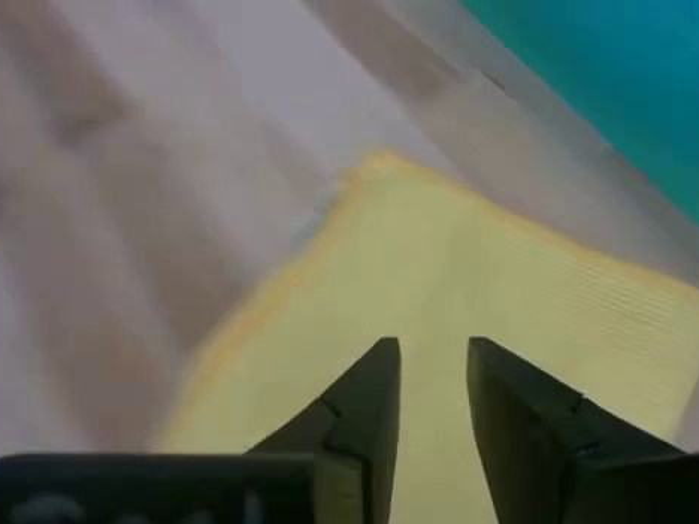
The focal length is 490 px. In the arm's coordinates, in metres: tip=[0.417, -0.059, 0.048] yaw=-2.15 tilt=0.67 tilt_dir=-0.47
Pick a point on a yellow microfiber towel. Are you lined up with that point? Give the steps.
Yellow microfiber towel: at (430, 269)
Going straight down, the gripper lands at: (433, 379)
Error right in the picture ≈ 0.000 m
Error up in the picture ≈ 0.042 m
Picture right, in the arm's axes = (cos(yaw), sin(yaw)) = (cos(-2.15), sin(-2.15)) = (-0.547, -0.837)
Picture up, in the arm's axes = (-sin(yaw), cos(yaw)) = (0.837, -0.547)
Move = error right × picture right + error up × picture up = 0.000 × (-0.547, -0.837) + 0.042 × (0.837, -0.547) = (0.035, -0.023) m
New position = tip + move = (0.417, -0.059) + (0.035, -0.023) = (0.452, -0.082) m
Distance to move = √(0.035² + (-0.023)²) = 0.042 m
Lined up (within 0.02 m)? 0.042 ≥ 0.02, so no
